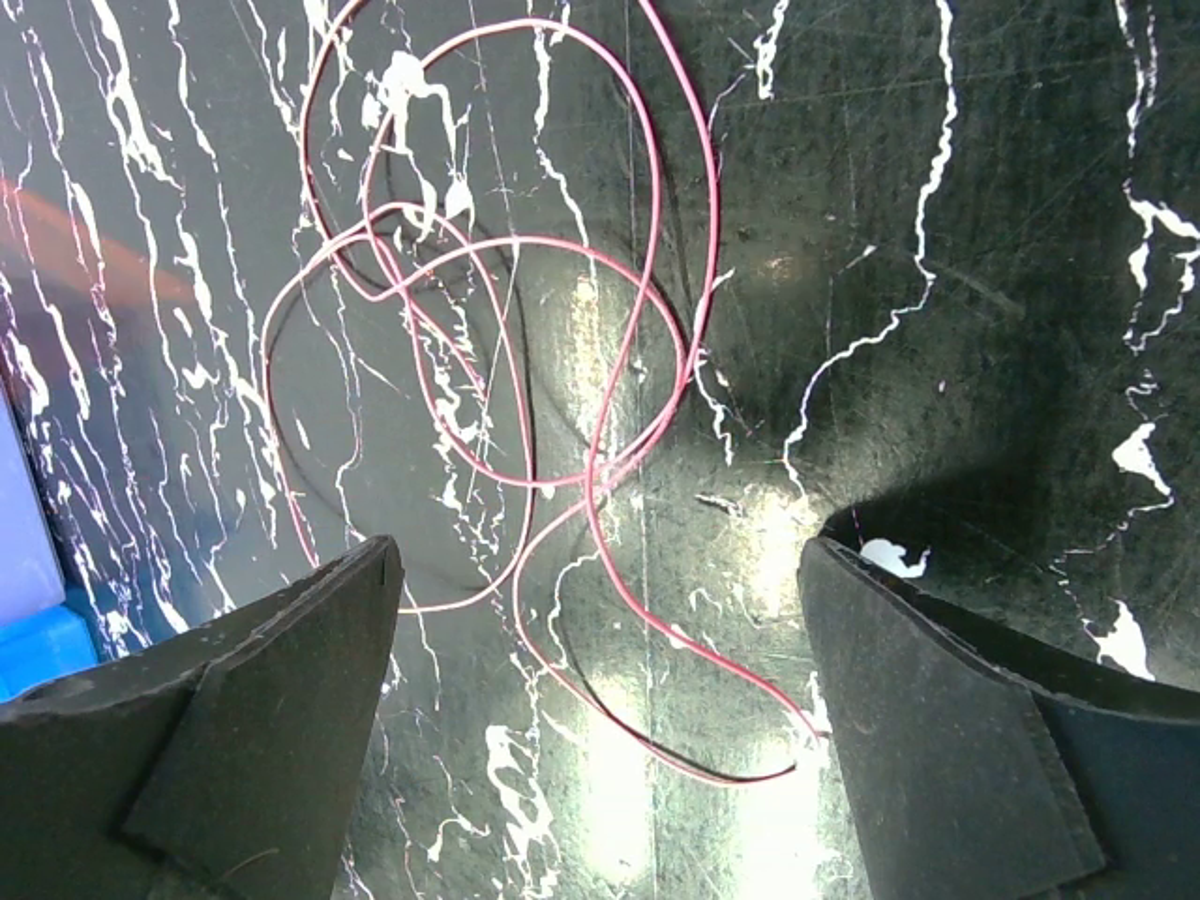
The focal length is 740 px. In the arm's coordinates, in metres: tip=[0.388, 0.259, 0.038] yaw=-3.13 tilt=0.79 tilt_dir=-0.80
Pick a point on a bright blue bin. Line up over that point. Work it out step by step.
Bright blue bin: at (47, 645)
Spot straight below the gripper: (664, 511)
Error right in the picture ≈ -0.381 m
Error up in the picture ≈ -0.161 m
Picture right, in the arm's axes = (cos(yaw), sin(yaw)) = (cos(-3.13), sin(-3.13)) = (-1.000, -0.012)
Picture up, in the arm's axes = (-sin(yaw), cos(yaw)) = (0.012, -1.000)
Move = error right · picture right + error up · picture up = -0.381 · (-1.000, -0.012) + (-0.161) · (0.012, -1.000) = (0.379, 0.166) m
Target = tip + move = (0.388, 0.259) + (0.379, 0.166) = (0.767, 0.425) m
Distance to move = √(0.379² + 0.166²) = 0.414 m
Lined up already (within 0.02 m)? 0.414 ≥ 0.02, so no
